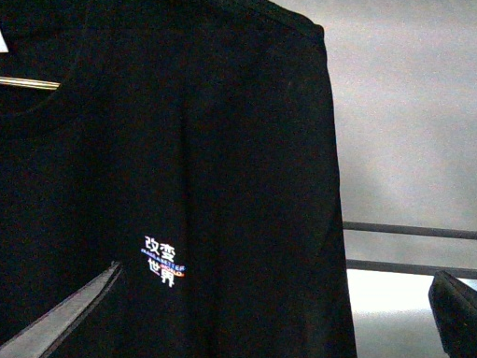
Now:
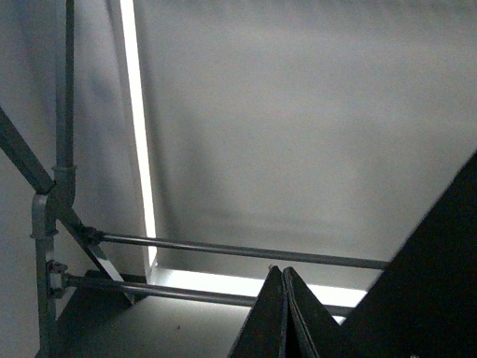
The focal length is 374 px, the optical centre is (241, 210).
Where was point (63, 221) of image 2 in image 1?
hidden
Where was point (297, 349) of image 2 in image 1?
on the gripper
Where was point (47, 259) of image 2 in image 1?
hidden
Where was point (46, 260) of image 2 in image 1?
hidden
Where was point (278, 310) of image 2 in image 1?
on the gripper
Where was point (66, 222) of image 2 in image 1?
hidden
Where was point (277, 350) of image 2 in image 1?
on the gripper
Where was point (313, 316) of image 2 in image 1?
on the gripper
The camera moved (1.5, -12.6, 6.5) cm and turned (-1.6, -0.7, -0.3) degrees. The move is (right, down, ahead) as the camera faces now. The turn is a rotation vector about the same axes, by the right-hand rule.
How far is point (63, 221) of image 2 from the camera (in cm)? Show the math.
Match in image 1: hidden, so can't triangulate
Estimated depth ≈ 93.7 cm
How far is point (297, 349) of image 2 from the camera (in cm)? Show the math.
Match in image 1: it moves with the camera, so can't triangulate
Estimated depth ≈ 7.8 cm
